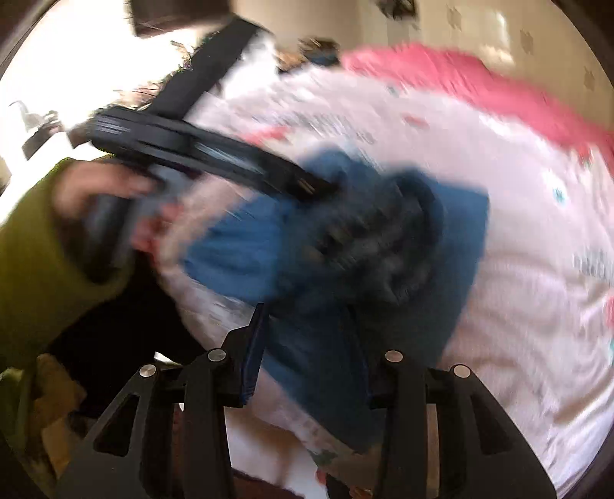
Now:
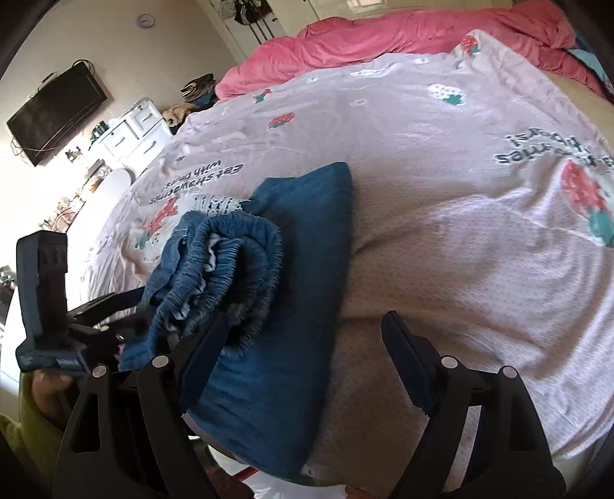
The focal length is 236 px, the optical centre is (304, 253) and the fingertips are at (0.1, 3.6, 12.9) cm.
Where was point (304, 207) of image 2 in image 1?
[451, 213]
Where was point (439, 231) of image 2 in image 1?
[531, 287]
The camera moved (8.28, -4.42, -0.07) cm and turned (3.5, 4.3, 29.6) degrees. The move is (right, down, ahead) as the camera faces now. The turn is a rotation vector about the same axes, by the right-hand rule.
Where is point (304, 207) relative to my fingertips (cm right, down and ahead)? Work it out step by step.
Match in image 1: (451, 213)
Lens distortion: too large to triangulate
Estimated depth: about 18.2 cm
Right of the camera = (x - centre x) * depth / focal length = (304 - 304) * 18.2 / 236 = 0.0 cm
Down from the camera = (y - centre y) * depth / focal length = (207 - 253) * 18.2 / 236 = -3.5 cm
Offset = (right, down, depth) - fingertips = (0.0, -3.5, 18.2) - (0.1, 3.6, 12.9) = (-0.1, -7.1, 5.3) cm
Between the fingers? no
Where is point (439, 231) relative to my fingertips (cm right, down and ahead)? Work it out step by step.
Match in image 1: (531, 287)
Lens distortion: too large to triangulate
Estimated depth: about 14.4 cm
Right of the camera: about 9.4 cm
Down from the camera: about -1.5 cm
Offset = (right, down, depth) - fingertips = (9.4, -1.5, 14.4) - (0.1, 3.6, 12.9) = (9.3, -5.1, 1.5) cm
Between the fingers? no
